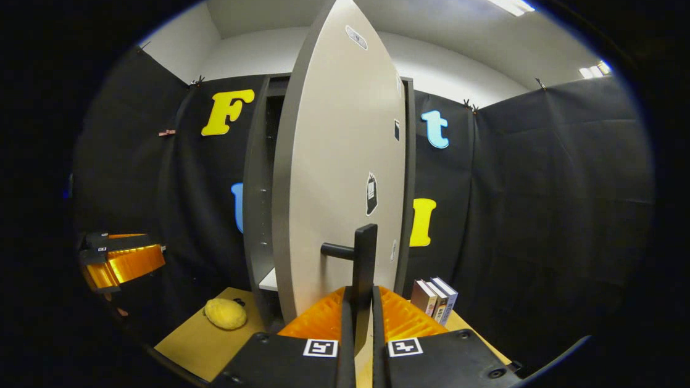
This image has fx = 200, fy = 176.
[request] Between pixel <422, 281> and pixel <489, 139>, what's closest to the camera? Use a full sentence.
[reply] Weighing pixel <422, 281> against pixel <489, 139> for camera distance, the nearer is pixel <422, 281>.
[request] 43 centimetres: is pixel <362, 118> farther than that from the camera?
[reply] No
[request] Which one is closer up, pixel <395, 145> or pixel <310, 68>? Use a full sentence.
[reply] For pixel <395, 145> versus pixel <310, 68>, closer to the camera is pixel <310, 68>.
